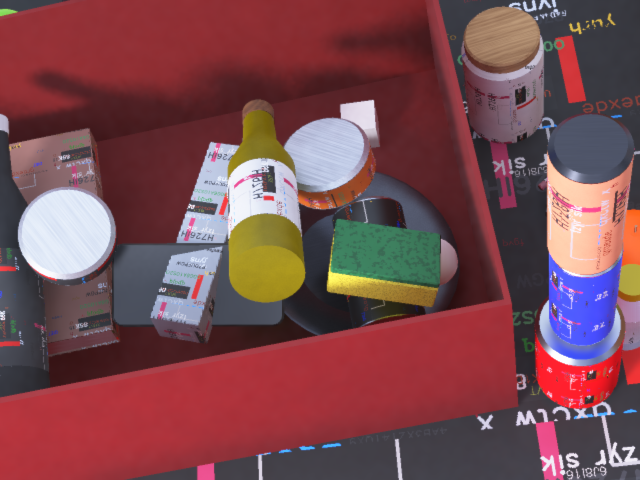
How far off is the sponge at (385, 263) from the point at (428, 174)? No need to be exact.
27 centimeters.
How far off is the can at (331, 162) from the box at (201, 268)? No need to be exact.
15 centimeters.
How far off is the point at (97, 284) from the point at (635, 293)? No need to be exact.
49 centimeters.
